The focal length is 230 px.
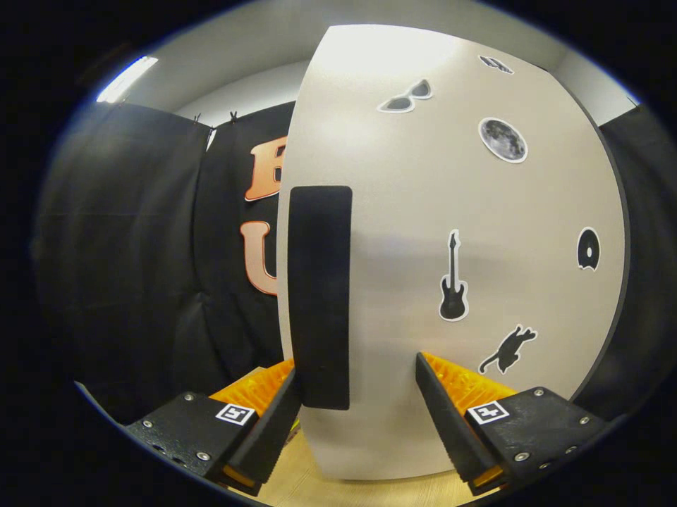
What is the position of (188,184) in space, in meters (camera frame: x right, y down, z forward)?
(-0.771, -0.404, 0.948)

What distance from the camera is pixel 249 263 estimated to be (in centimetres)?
91.9

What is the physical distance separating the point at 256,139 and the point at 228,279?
75.8 cm

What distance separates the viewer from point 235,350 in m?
0.937

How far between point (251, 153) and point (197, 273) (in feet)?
2.259

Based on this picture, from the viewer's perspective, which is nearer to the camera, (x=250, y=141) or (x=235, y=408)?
(x=235, y=408)

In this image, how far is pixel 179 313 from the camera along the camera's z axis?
2.936ft

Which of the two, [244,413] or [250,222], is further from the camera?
[250,222]

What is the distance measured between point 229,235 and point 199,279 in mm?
300

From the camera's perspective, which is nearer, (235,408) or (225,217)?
(235,408)

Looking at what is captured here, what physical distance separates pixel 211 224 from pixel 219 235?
87 mm

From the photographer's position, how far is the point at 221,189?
0.965 metres

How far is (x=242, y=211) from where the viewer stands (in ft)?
3.057

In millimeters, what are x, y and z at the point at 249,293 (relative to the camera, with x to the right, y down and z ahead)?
(-383, 189, 922)

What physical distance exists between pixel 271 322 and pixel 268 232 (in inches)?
16.55

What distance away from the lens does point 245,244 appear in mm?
924

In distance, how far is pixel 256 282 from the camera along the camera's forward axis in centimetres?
91.0

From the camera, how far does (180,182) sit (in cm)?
91.6

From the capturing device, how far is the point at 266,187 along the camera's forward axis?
89.9 cm

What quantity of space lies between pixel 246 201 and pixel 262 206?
0.099 metres

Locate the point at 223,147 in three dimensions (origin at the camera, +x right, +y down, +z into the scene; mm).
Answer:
(-619, -637, 984)
